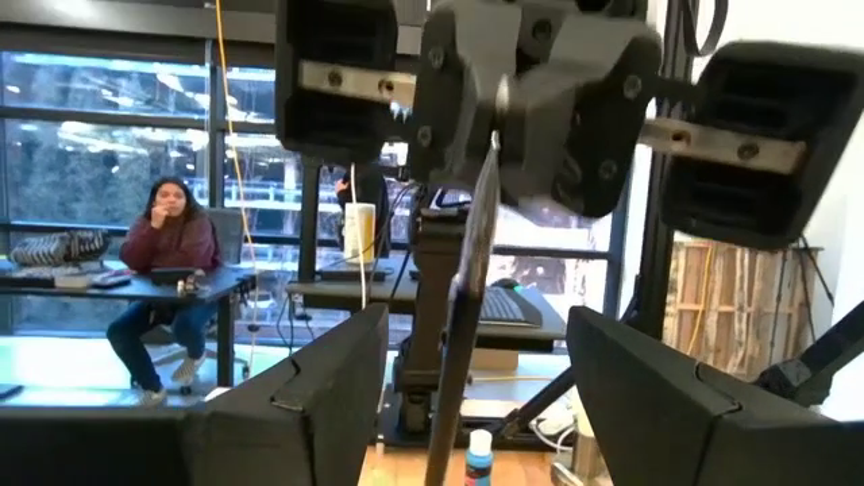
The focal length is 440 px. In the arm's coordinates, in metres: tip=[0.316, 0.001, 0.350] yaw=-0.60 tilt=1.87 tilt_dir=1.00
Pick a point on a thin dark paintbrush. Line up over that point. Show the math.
Thin dark paintbrush: pixel (459, 311)
Spot straight below the gripper: (476, 323)
Gap right in the picture ≈ -0.005 m
Gap up in the picture ≈ -0.013 m (measured parallel to the ground, though from here the point appears above the landing spot)
Picture right, in the arm's axes = (cos(yaw), sin(yaw)) = (cos(-0.60), sin(-0.60)) = (0.825, -0.565)
Picture up, in the arm's axes = (-sin(yaw), cos(yaw)) = (0.565, 0.825)
Move = gap right × picture right + gap up × picture up = -0.005 × (0.825, -0.565) + (-0.013) × (0.565, 0.825) = (-0.011, -0.008) m
New position = tip + move = (0.316, 0.001) + (-0.011, -0.008) = (0.305, -0.007) m
Distance to move = √((-0.011)² + (-0.008)²) = 0.014 m
Lined up before the move (within 0.02 m)? 0.014 < 0.02, so yes
